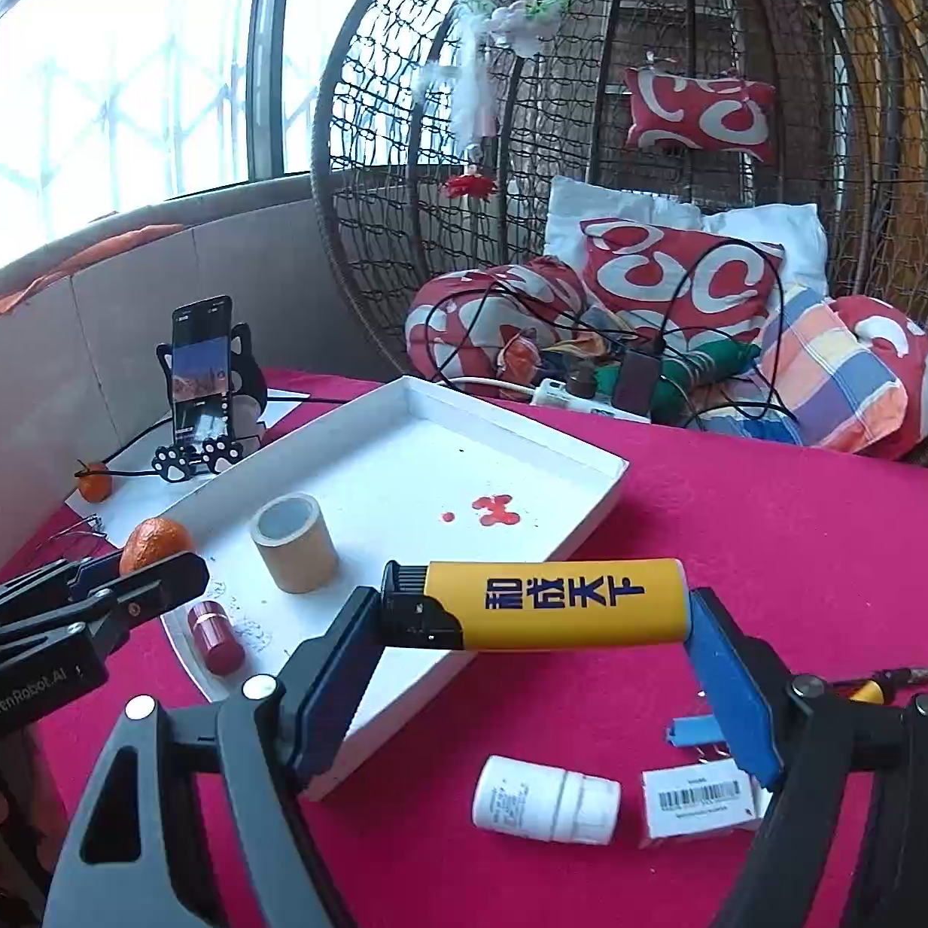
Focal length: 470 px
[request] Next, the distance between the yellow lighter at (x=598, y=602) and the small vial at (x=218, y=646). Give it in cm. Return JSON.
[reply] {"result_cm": 23.4}
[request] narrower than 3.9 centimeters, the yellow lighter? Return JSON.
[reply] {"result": true}
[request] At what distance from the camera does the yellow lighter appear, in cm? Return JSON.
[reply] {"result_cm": 10.9}
